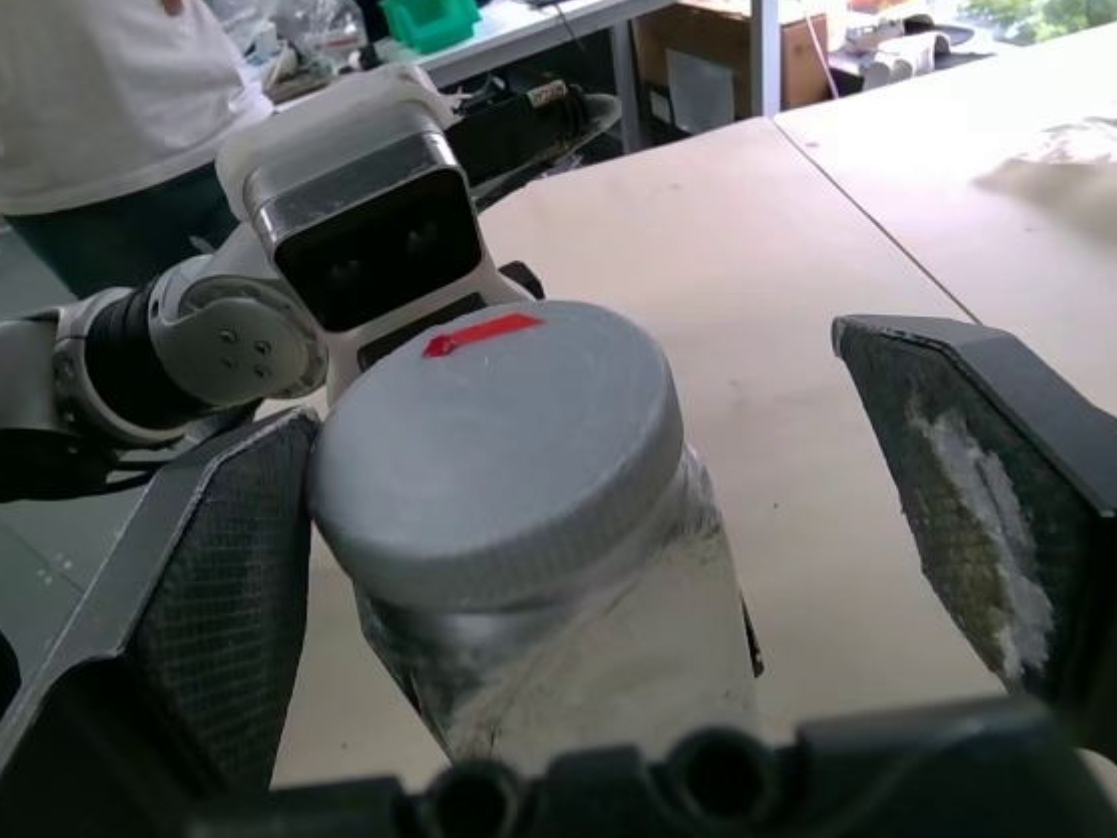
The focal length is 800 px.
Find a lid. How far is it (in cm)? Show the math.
Position in the image: (480, 468)
Opposite edges: (319, 527), (675, 391)
Apparent span = sqrt((675 - 319)**2 + (527 - 391)**2) = 381 px
True span ~ 4.3 cm
Distance from the camera = focal length * true span / apparent span = 800 * 4.3 / 381 = 9.0 cm
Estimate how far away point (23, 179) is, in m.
1.021
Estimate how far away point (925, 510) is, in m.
0.082
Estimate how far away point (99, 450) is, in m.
0.323
